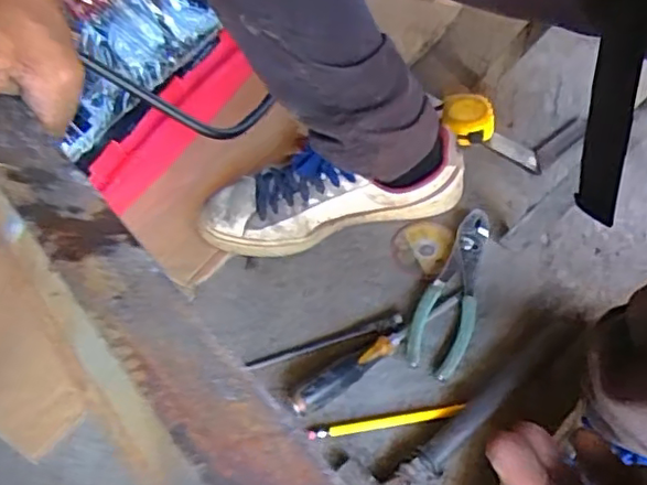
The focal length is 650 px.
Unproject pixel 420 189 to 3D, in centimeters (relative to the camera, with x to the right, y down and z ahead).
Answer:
(9.7, -5.3, 65.3)

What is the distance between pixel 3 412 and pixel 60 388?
5.0cm

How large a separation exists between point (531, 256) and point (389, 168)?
18.5 cm

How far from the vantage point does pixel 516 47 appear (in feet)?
2.58

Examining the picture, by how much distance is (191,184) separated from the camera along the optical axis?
813 mm

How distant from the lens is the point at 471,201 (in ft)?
2.37

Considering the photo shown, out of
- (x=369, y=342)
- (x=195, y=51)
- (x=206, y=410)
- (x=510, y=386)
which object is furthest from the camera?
(x=195, y=51)

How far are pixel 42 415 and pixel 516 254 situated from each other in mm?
481

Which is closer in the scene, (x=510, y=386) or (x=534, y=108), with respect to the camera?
(x=510, y=386)

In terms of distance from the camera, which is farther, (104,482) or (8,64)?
(104,482)

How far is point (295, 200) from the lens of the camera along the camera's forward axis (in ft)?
2.17

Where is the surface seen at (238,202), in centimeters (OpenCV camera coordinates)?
(-8.9, -4.2, 68.2)

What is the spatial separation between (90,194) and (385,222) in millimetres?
463

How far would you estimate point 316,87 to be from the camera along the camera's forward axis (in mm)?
572

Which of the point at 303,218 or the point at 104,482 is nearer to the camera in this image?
the point at 104,482

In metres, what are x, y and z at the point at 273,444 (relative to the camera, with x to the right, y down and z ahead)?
(-0.015, 0.061, 0.197)

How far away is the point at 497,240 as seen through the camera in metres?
0.67

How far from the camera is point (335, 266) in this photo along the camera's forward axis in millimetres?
690

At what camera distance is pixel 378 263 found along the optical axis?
26.73 inches

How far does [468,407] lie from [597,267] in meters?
0.21

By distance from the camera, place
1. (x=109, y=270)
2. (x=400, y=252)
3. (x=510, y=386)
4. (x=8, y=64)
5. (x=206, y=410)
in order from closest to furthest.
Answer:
(x=206, y=410)
(x=109, y=270)
(x=8, y=64)
(x=510, y=386)
(x=400, y=252)

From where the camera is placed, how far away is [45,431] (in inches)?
22.98

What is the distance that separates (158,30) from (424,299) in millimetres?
444
